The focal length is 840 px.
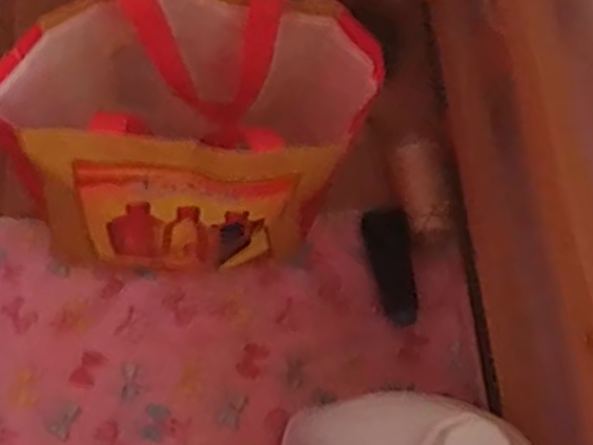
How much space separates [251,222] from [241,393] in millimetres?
202

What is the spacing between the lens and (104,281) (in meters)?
0.849

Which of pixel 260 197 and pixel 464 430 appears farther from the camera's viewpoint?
pixel 260 197

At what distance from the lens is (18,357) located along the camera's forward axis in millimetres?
818

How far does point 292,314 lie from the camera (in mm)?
850

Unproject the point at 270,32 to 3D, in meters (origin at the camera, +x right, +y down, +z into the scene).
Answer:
(-0.020, -0.151, 0.663)

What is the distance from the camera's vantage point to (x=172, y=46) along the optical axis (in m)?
0.688

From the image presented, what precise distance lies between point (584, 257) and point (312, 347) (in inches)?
13.04

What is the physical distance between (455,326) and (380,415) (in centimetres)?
26.3

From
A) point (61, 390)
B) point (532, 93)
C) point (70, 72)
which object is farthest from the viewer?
point (61, 390)

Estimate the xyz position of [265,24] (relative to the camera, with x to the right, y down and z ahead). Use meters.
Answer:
(-0.024, -0.156, 0.656)

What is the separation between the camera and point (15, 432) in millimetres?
785

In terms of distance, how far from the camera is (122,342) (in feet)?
2.743

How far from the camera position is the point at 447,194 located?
2.785 feet

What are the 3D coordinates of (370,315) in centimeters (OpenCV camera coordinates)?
(7.2, 9.0, 84.5)

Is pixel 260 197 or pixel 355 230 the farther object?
pixel 355 230

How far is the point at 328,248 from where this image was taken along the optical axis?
870 mm

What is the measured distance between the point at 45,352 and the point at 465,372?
0.410 metres

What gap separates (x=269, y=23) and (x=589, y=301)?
307 millimetres

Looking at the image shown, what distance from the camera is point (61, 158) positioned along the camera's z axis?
618 mm

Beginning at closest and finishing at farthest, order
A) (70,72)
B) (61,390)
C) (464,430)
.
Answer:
1. (464,430)
2. (70,72)
3. (61,390)

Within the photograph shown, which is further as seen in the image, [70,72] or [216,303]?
[216,303]

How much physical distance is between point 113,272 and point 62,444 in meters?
0.169
